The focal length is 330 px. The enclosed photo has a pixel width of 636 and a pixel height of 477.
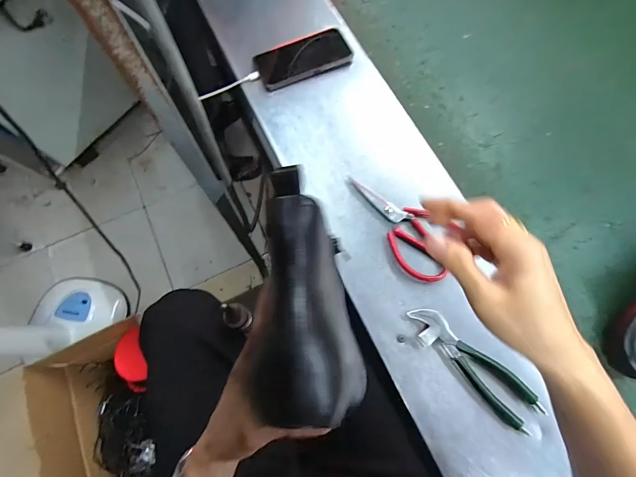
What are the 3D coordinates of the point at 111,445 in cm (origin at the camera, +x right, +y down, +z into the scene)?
(-59.5, 59.8, 94.1)

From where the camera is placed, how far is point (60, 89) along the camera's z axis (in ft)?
3.645

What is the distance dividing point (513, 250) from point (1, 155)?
167.1 centimetres

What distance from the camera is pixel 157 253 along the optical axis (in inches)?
50.34

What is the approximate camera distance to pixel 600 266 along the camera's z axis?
1.624 ft

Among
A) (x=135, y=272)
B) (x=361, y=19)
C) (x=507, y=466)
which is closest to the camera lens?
(x=507, y=466)

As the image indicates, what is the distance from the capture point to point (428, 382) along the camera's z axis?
1.406 feet

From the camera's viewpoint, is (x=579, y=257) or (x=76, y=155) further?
(x=76, y=155)

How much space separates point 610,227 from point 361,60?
0.501 m

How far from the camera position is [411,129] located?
0.540 meters

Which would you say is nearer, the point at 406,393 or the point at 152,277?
the point at 406,393

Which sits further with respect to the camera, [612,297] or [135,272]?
[135,272]

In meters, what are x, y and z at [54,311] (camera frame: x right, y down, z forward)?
(-0.941, 0.262, 1.167)

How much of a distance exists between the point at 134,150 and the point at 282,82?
3.719ft

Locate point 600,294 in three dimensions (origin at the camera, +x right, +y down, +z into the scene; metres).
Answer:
(0.420, 0.083, 0.485)

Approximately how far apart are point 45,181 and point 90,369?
810mm

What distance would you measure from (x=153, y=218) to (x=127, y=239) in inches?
4.92

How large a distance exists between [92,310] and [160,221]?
39.5cm

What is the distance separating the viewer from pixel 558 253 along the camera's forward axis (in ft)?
1.696

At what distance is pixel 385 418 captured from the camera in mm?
409

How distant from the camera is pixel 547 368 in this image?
0.222 meters

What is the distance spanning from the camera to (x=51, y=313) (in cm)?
117.3

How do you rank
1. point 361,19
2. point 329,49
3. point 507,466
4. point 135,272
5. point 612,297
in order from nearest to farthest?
point 507,466 → point 612,297 → point 329,49 → point 361,19 → point 135,272
